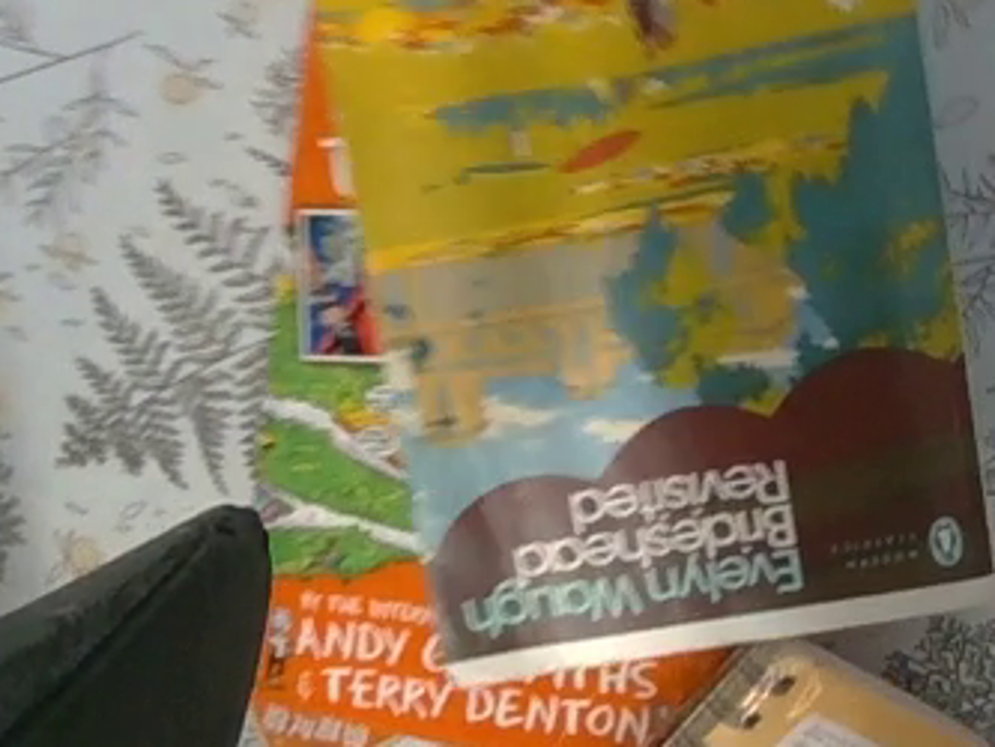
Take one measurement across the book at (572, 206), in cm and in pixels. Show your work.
Physical size ≈ 12.5 cm
Endpoints: (365, 237), (932, 154)
Size in the image = √((932 - 365)² + (237 - 154)²) = 573 px
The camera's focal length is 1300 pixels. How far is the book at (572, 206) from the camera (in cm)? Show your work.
Distance from the camera = focal length × physical size / size in the image = 1300 × 12.5 / 573 = 28.4 cm
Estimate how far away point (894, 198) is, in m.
0.279
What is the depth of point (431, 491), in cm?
29.1
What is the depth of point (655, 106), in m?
0.278
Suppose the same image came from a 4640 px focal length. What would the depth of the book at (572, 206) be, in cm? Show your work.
Distance from the camera = focal length × physical size / size in the image = 4640 × 12.5 / 573 = 101.2 cm
